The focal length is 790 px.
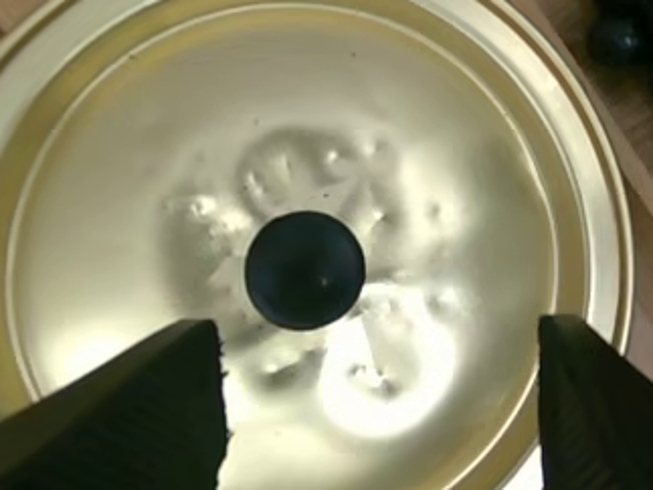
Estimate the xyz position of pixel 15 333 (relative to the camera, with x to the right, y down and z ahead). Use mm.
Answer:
(-68, 19, 193)

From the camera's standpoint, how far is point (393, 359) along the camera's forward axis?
0.194 m

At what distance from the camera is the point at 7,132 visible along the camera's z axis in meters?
0.188

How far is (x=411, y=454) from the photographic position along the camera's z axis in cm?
19.7

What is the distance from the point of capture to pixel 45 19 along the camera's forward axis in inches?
7.31

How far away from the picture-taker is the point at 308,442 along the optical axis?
19.5 cm

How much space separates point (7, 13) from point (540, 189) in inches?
7.13

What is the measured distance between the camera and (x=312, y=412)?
7.64 inches

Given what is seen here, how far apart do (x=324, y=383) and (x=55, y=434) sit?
4.34 inches

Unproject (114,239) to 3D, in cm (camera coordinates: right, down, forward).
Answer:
(-4.8, -0.2, 19.4)

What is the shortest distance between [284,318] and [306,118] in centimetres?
4.9

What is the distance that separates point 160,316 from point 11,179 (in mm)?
46

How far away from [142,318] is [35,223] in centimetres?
3.3

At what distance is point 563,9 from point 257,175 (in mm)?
139

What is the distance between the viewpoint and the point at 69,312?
0.194 m

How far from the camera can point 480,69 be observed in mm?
199

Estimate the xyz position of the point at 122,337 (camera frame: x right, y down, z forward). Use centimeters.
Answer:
(-4.5, 2.0, 19.2)

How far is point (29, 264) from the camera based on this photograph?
0.639ft
